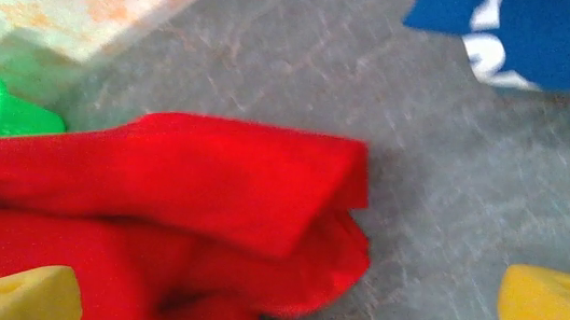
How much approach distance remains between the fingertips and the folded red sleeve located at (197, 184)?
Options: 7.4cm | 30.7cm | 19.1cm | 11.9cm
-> 11.9cm
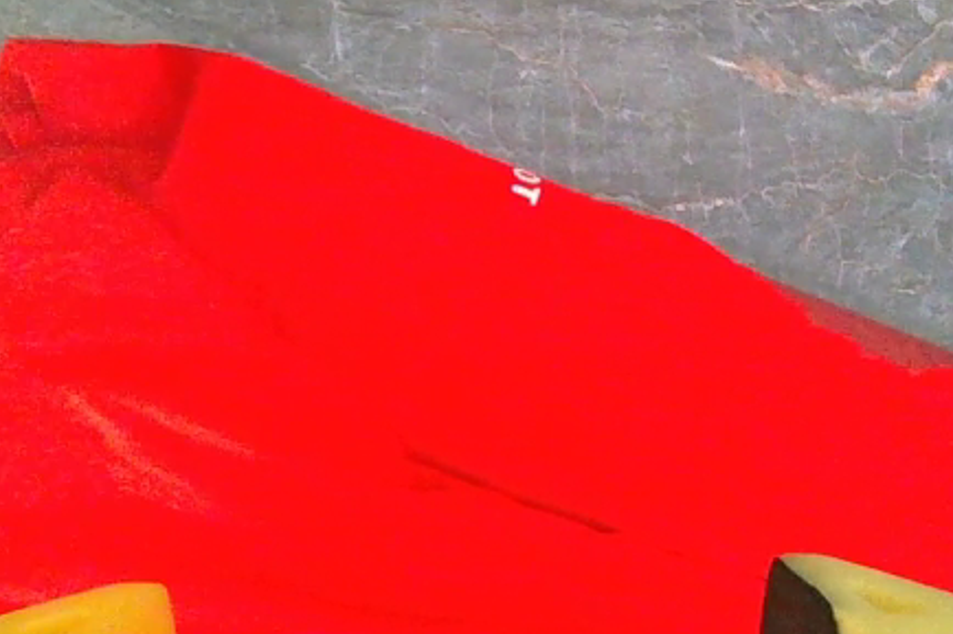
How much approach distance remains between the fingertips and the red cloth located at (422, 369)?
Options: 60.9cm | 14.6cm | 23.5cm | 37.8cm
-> 14.6cm
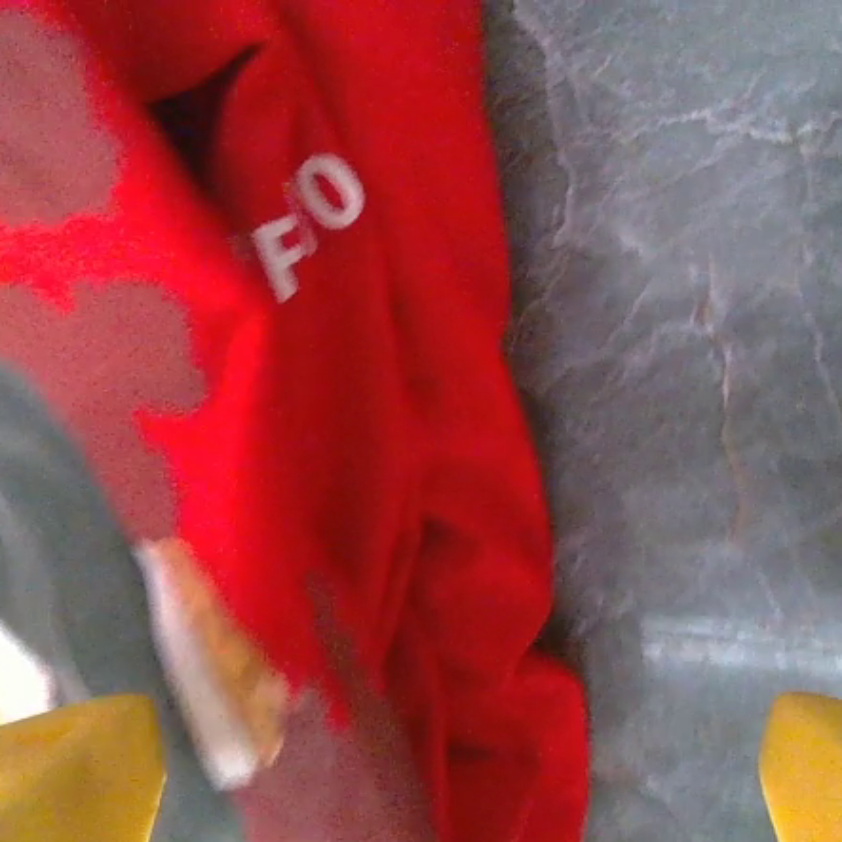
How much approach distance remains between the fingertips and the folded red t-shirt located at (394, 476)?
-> 1.9cm.
